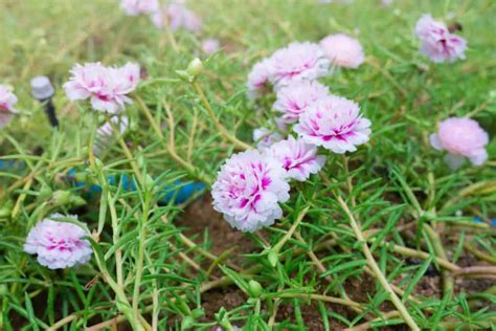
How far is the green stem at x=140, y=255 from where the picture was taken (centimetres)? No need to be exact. It's 48 cm away.
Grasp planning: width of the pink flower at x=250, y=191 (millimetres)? Probably around 42 mm.
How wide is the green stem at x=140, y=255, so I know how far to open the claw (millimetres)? About 3 mm.
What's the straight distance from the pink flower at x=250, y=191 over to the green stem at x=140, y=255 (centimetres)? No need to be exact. They're about 7 cm apart.
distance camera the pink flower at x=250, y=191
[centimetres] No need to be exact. It's about 47 cm away.
